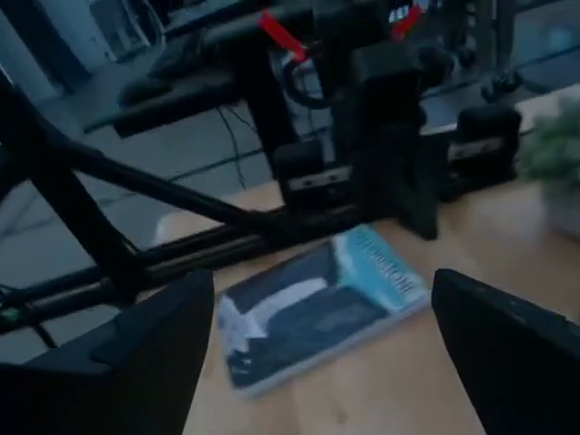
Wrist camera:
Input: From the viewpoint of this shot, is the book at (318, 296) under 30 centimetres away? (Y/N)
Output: N.
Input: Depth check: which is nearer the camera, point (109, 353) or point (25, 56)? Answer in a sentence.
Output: In this photo, of point (109, 353) and point (25, 56), the one closer to the camera is point (109, 353).
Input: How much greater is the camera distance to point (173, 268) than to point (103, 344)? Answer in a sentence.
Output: With point (103, 344) set to zero depth, point (173, 268) sits at 48.2 centimetres.
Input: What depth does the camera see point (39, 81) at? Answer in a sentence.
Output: The estimated depth of point (39, 81) from the camera is 467.7 centimetres.
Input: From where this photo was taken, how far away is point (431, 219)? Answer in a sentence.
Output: The depth of point (431, 219) is 25.8 centimetres.
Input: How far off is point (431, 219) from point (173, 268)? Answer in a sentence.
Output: In the real scene, point (173, 268) and point (431, 219) are separated by 39.2 centimetres, point to point.
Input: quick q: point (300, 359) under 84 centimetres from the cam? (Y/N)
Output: Y.
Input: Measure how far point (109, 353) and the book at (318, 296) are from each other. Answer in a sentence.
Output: Taking depth into account, point (109, 353) and the book at (318, 296) are 38.7 centimetres apart.
